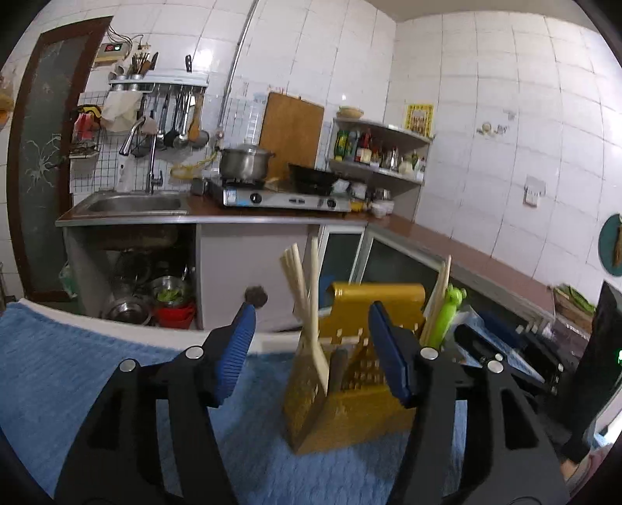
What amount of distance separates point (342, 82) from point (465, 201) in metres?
1.251

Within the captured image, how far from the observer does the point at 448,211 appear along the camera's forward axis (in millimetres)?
1449

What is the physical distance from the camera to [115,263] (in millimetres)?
1126

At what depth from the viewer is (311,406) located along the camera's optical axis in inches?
5.82

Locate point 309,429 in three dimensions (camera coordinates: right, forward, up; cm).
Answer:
(-0.1, 15.2, -14.6)

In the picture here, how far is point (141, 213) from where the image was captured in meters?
0.729

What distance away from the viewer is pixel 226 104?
46.03 inches

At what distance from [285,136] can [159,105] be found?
2.746 ft

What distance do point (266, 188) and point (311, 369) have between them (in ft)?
3.505

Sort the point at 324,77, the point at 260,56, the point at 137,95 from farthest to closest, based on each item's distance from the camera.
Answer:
1. the point at 324,77
2. the point at 260,56
3. the point at 137,95

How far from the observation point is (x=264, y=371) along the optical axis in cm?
28.0

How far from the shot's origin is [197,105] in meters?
1.064

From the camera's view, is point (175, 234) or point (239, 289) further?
point (239, 289)

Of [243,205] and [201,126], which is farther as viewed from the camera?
[201,126]

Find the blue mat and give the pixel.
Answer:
[78,350]

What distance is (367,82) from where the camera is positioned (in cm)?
162.3

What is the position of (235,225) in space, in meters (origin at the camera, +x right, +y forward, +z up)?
(-0.312, 0.963, 0.093)

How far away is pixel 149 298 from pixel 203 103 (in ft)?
3.624
